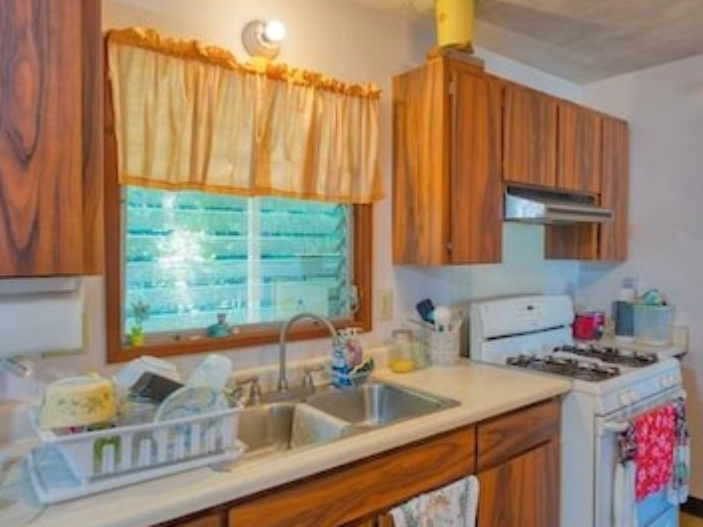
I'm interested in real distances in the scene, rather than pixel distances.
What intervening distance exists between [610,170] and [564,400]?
1470mm

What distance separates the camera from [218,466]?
133 centimetres

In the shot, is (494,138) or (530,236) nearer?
(494,138)

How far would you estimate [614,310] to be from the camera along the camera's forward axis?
2931 millimetres

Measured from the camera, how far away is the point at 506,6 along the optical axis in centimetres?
215

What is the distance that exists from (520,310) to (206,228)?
5.04ft

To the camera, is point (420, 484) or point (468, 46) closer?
point (420, 484)

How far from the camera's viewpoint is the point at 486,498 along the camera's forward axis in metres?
1.75

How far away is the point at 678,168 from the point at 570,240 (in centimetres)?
70

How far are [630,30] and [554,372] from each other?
64.8 inches

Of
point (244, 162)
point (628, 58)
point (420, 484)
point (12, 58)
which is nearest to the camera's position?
point (12, 58)

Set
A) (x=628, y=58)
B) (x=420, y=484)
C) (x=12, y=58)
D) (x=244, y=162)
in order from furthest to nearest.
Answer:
1. (x=628, y=58)
2. (x=244, y=162)
3. (x=420, y=484)
4. (x=12, y=58)

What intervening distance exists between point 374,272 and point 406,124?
663 mm

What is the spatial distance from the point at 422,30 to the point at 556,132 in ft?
2.72

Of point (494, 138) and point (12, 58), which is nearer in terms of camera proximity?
point (12, 58)

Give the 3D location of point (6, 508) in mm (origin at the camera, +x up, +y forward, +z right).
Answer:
(-510, 1166, -711)

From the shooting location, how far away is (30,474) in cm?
130

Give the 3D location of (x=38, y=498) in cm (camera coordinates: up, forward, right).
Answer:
(-50, 118, -66)

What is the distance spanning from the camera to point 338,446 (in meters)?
1.41

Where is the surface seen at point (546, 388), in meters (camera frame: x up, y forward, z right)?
(-0.48, 1.93, 0.76)

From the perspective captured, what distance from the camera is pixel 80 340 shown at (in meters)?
1.47

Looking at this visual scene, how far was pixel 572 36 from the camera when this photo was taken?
241 cm

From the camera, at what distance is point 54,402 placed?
47.9 inches
